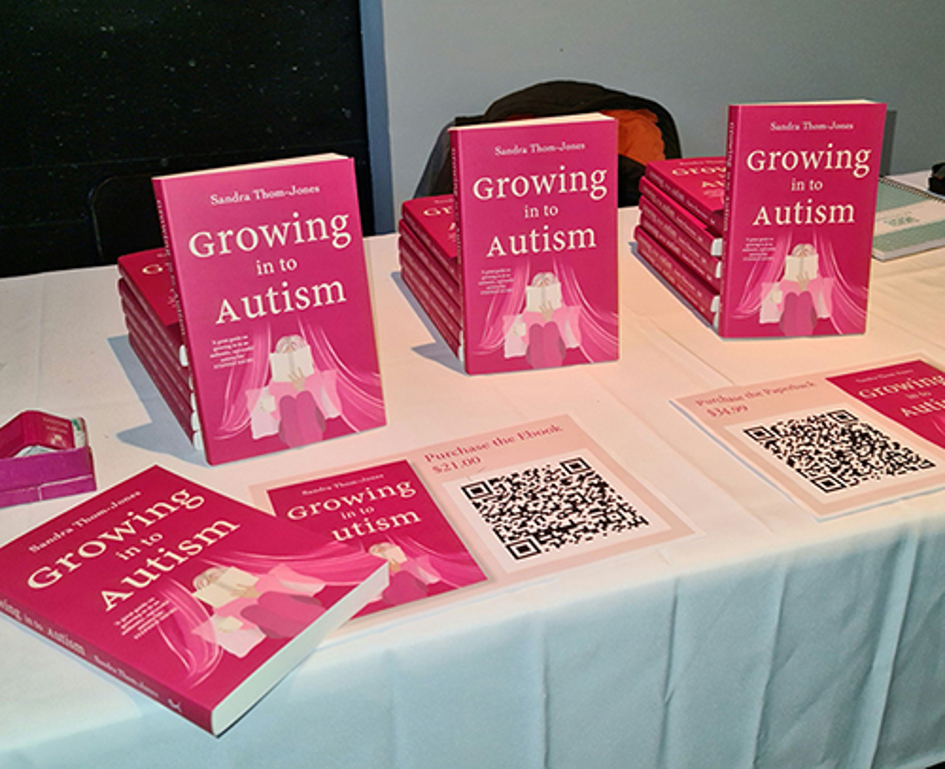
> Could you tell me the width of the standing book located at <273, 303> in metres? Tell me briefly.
Just about 0.15 m.
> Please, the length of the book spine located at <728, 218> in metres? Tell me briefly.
Estimated 0.22 m.
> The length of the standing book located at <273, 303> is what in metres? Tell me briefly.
Somewhere around 0.23 m.
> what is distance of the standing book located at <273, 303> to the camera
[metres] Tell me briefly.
The camera is 1.13 m from the standing book located at <273, 303>.
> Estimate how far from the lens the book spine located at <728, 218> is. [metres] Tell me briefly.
Depth: 1.29 m.
